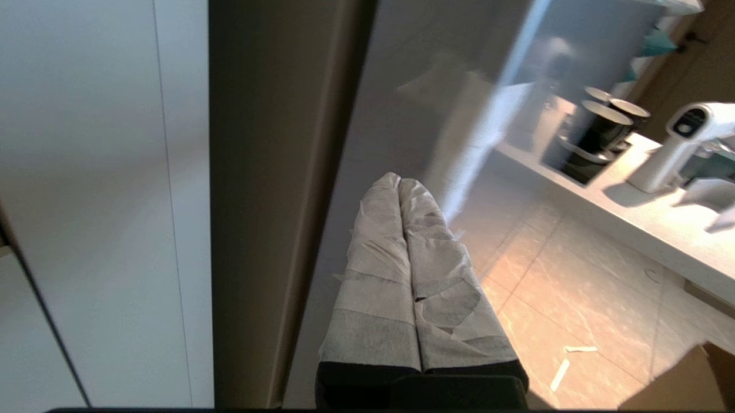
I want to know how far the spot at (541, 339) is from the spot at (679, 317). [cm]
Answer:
79.0
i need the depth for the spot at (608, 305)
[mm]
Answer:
1756
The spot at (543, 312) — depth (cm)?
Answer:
164.6
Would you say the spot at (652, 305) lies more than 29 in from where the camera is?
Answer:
Yes
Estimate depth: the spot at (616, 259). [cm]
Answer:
204.0
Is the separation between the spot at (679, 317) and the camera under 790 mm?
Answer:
No
